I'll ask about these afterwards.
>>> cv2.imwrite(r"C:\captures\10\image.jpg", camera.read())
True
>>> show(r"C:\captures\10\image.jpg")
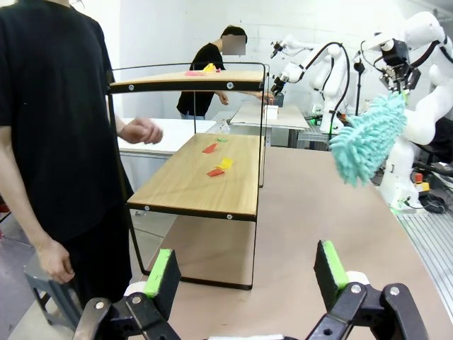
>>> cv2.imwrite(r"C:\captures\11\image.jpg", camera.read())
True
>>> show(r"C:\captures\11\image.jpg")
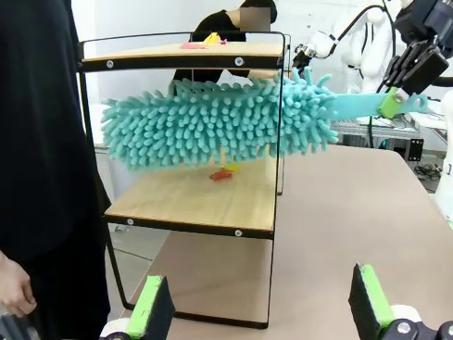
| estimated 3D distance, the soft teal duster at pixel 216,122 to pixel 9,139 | 376 mm. |
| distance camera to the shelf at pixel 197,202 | 405 mm. |
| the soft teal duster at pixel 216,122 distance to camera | 353 mm. |
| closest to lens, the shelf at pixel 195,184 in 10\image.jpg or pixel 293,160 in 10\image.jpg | The shelf at pixel 195,184 in 10\image.jpg. |
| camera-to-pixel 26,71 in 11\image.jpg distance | 488 mm. |
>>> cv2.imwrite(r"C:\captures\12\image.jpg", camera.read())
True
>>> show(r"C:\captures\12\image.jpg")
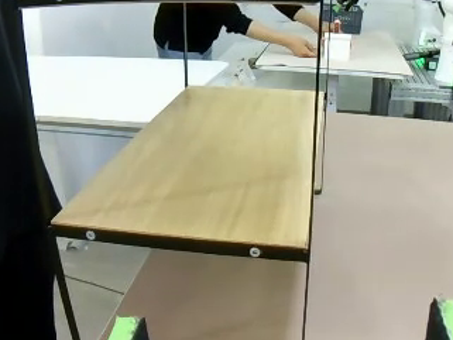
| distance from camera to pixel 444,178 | 808 mm. |
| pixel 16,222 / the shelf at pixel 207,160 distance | 351 mm. |
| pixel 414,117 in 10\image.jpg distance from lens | 730 mm. |
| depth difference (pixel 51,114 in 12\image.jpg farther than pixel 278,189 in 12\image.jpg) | 705 mm. |
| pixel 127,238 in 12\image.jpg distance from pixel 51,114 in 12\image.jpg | 848 mm. |
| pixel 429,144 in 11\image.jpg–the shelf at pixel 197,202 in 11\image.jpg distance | 3993 mm. |
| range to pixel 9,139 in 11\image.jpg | 481 mm. |
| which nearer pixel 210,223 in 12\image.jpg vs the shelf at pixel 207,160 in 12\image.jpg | Pixel 210,223 in 12\image.jpg. |
